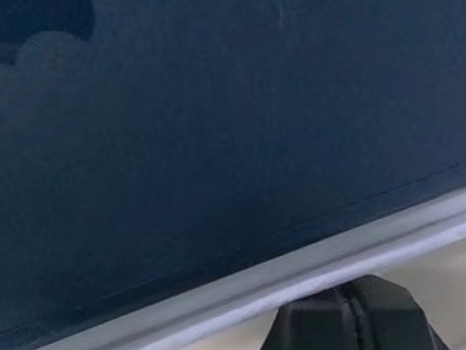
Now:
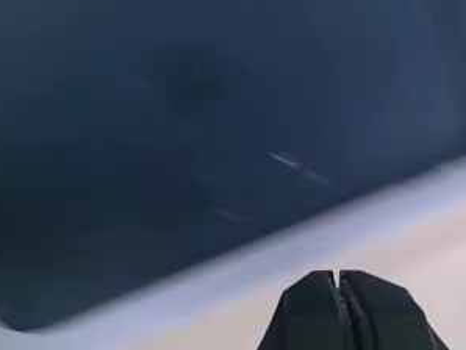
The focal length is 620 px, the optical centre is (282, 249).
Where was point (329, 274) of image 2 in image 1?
moved
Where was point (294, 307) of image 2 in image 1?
on the gripper
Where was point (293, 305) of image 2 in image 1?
on the gripper
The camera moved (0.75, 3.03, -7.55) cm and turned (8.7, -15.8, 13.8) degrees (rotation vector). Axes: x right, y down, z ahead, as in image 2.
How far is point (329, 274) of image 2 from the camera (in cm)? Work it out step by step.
Match in image 1: it moved, so can't triangulate
Depth by eye: about 8.9 cm
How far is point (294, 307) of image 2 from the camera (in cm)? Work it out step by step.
Match in image 1: it moves with the camera, so can't triangulate
Depth by eye: about 7.9 cm
